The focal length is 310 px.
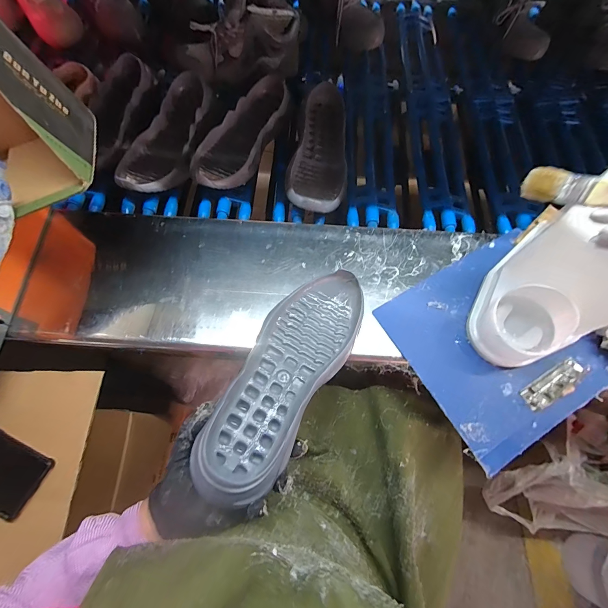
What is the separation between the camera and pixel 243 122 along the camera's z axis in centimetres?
64.6

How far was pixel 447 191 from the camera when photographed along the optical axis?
60.1cm

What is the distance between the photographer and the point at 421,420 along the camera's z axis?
492mm

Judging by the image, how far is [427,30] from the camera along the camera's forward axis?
82.7 centimetres

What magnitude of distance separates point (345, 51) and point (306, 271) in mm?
644

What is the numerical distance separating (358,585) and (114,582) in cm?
17.4

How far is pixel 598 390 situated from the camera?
41.6 centimetres

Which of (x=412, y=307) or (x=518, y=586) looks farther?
(x=518, y=586)

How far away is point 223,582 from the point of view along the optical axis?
8.12 inches

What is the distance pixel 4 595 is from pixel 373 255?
578 mm

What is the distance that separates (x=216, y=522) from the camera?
0.326 meters

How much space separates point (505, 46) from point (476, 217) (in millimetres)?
401

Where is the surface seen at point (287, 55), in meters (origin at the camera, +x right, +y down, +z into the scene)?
(-0.036, -0.542, 0.674)

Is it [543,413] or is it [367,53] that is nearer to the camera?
[543,413]

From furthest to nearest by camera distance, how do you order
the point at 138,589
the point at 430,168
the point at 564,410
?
the point at 430,168
the point at 564,410
the point at 138,589

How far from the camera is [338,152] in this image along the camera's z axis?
610 mm

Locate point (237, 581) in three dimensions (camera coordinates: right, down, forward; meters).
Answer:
(-0.044, 0.184, 0.206)

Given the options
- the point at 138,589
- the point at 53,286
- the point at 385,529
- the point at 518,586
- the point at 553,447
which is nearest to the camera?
the point at 138,589

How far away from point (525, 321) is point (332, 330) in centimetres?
26.7

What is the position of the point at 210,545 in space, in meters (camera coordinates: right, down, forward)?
(-0.073, 0.187, 0.240)

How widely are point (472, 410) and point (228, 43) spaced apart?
0.814 metres

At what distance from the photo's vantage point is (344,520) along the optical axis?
441 millimetres

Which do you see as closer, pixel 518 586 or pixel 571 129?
pixel 571 129
